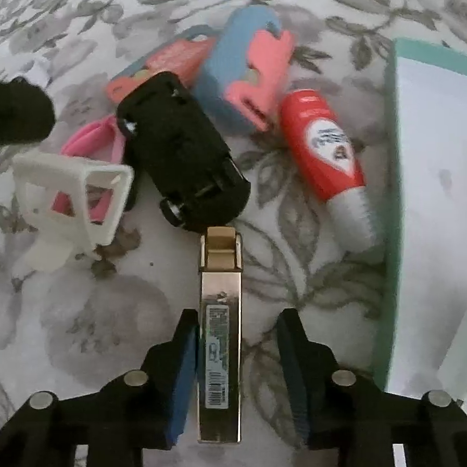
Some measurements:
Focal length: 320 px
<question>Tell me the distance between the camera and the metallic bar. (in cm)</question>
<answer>The z-distance from the camera to the metallic bar is 11 cm.</answer>
